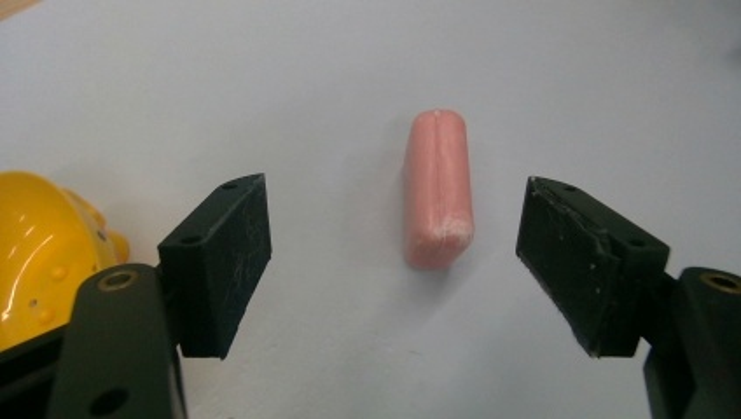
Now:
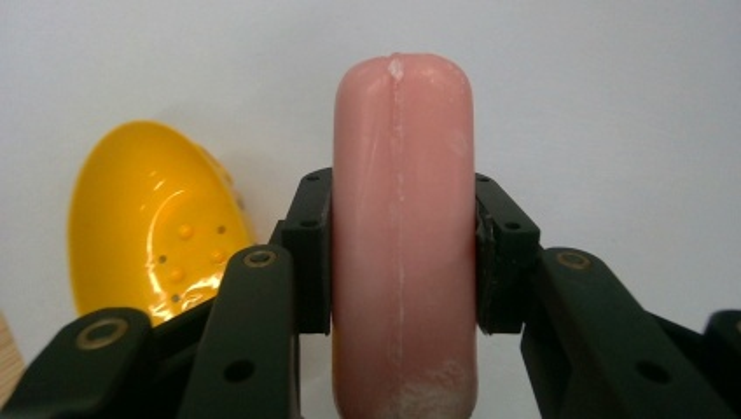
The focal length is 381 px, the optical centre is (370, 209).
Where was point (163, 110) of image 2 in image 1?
[56, 172]
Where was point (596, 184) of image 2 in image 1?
hidden
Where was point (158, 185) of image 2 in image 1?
[29, 231]
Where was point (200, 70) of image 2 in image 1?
[95, 135]
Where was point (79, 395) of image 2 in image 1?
on the gripper
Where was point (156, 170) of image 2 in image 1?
[29, 217]
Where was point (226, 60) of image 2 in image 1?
[120, 124]
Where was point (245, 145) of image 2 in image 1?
[133, 195]
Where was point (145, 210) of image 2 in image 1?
[17, 256]
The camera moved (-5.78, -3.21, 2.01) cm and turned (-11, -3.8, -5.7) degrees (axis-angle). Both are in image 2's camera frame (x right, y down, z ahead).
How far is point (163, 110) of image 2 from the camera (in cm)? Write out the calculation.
In image 1: (56, 172)
Lens distortion: small
Without the rotation = (56, 172) rotated by (11, 3.8, 5.7) degrees = (92, 70)
Disparity in x = 92 - 163 = -71 px
Pixels from centre = 92 - 370 = -278 px
Depth = (focal length * move right - pixels from centre * move ahead) / disparity = (381 * (-5.78) - (-278) * 2.01) / (-71) = (-2202.18 - (-558.78)) / (-71) = -1643.4 / (-71) = 23.1 cm
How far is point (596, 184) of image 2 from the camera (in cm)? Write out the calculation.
In image 1: hidden, so can't triangulate
Estimated depth ≈ 21.4 cm
